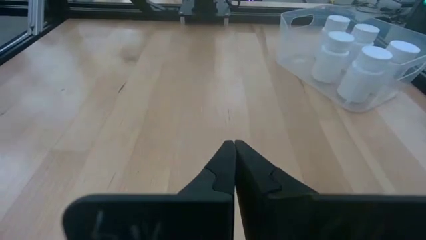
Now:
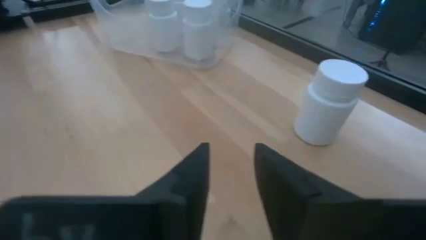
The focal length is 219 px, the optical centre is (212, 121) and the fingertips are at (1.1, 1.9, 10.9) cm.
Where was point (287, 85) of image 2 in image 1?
out of view
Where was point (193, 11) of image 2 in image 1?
[367, 58]
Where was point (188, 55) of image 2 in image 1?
[339, 93]
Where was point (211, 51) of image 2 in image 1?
[366, 97]
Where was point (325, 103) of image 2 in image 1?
out of view
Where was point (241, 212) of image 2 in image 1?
out of view
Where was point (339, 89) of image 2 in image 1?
out of view
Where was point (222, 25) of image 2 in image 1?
[395, 78]
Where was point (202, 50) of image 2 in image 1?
[356, 94]
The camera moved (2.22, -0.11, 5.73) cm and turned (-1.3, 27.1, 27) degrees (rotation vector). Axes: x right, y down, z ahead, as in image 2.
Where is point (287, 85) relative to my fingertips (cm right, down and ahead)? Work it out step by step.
Match in image 1: out of view, so can't triangulate
Depth: about 27.6 cm
Right of the camera = (x - centre x) * depth / focal length = (287 - 212) * 27.6 / 219 = 9.5 cm
Down from the camera = (y - centre y) * depth / focal length = (85 - 121) * 27.6 / 219 = -4.5 cm
Offset = (right, down, depth) - fingertips = (9.5, -4.5, 27.6) - (1.1, 1.9, 10.9) = (8.4, -6.4, 16.7) cm
Is that point where the fingertips would close? no
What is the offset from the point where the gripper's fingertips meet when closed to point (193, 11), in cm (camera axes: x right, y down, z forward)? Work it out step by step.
Match in image 1: (367, 58)
Lens distortion: small
Without the rotation = (367, 58) rotated by (1.3, -27.1, -27) degrees = (210, 30)
Shift in y = 30 - 11 = 19 px
Pixels from centre = 30 - 121 = -91 px
Depth = (focal length * move down - pixels from centre * move ahead) / shift = (219 * (-0.11) - (-91) * 5.73) / 19 = (-24.09 - (-521.43)) / 19 = 497.34 / 19 = 26.2 cm
Right of the camera = (x - centre x) * depth / focal length = (193 - 212) * 26.2 / 219 = -2.3 cm
Down from the camera = (y - centre y) * depth / focal length = (11 - 121) * 26.2 / 219 = -13.2 cm
Offset = (right, down, depth) - fingertips = (-2.3, -13.2, 26.2) - (1.1, 1.9, 10.9) = (-3.4, -15.1, 15.3) cm
Is that point where the fingertips would close? no
